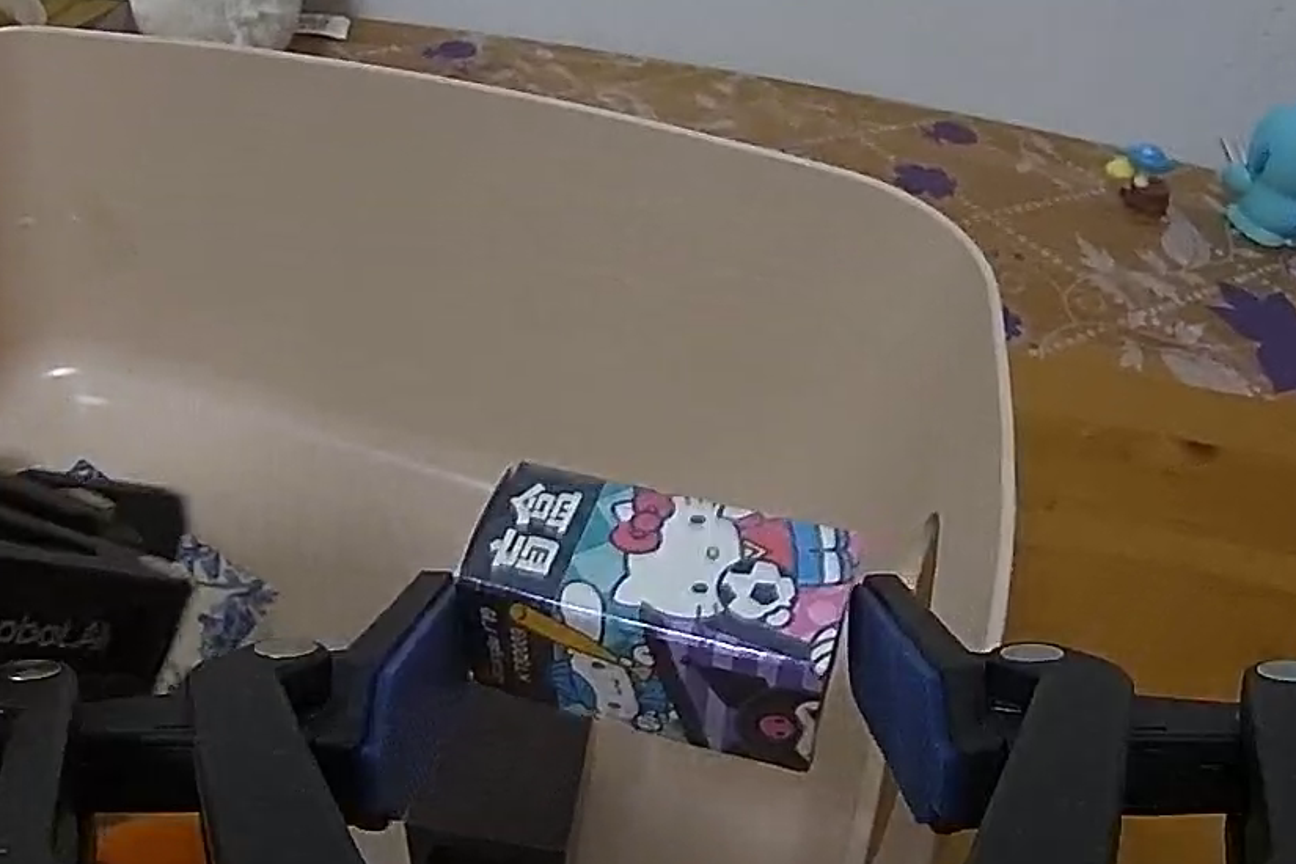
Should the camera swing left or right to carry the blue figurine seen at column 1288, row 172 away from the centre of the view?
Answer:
left
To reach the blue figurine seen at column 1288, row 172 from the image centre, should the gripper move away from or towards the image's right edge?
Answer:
towards
